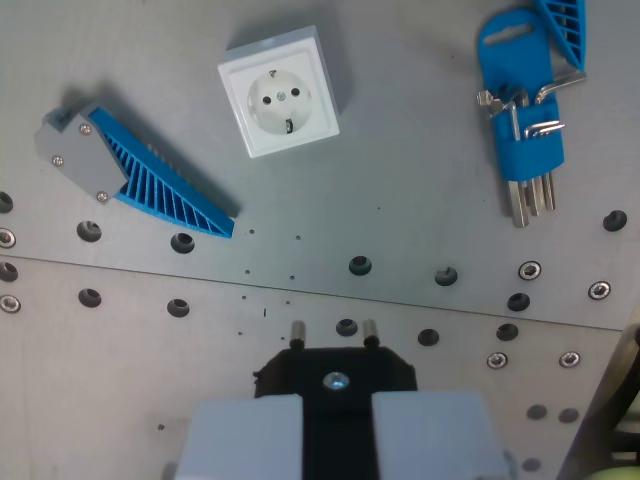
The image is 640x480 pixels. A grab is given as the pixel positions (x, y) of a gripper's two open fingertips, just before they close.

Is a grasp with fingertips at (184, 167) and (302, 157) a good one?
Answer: No

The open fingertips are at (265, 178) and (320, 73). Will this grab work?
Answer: No

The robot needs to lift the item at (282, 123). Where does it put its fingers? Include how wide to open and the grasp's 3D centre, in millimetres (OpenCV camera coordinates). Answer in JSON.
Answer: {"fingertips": [[222, 106], [343, 71]], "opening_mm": 81, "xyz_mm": [-26, -100, 390]}

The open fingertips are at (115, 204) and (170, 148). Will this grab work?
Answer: Yes

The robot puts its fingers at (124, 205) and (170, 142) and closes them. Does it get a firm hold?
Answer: Yes

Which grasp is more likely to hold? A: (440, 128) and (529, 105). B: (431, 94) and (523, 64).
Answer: B

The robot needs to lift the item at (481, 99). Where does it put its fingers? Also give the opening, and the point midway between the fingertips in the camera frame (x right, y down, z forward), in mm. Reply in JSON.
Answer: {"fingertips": [[481, 45], [481, 138]], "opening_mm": 61, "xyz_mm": [104, -100, 400]}

